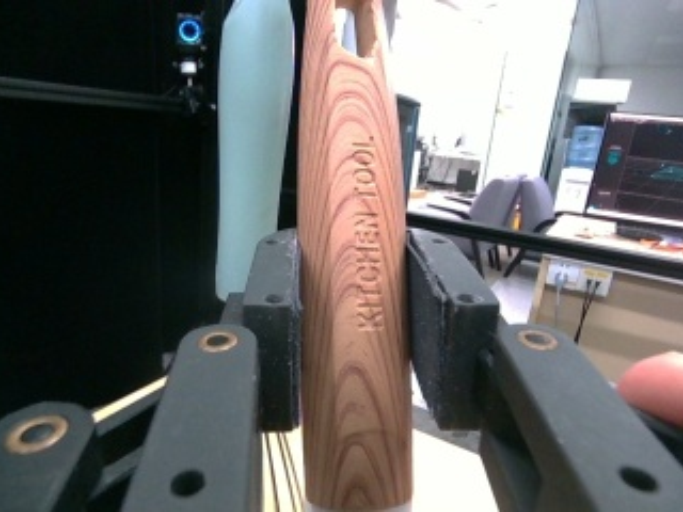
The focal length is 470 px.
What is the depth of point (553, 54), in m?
4.177
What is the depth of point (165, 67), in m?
1.275
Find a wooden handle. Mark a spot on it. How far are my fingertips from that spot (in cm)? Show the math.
Where the fingertips would meet: pixel (362, 282), depth ~ 11.2 cm
Wooden handle: pixel (355, 387), depth ~ 8.8 cm
Forward = object depth - fingertip depth = 8.8 - 11.2 = -2.4 cm
Right of the fingertips ~ -0.3 cm
Down from the fingertips ~ 1.9 cm
Distance = sqrt(forward**2 + right**2 + down**2) = sqrt((-2.4)**2 + (-0.3)**2 + 1.9**2) = 3.1 cm
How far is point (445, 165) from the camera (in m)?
4.839
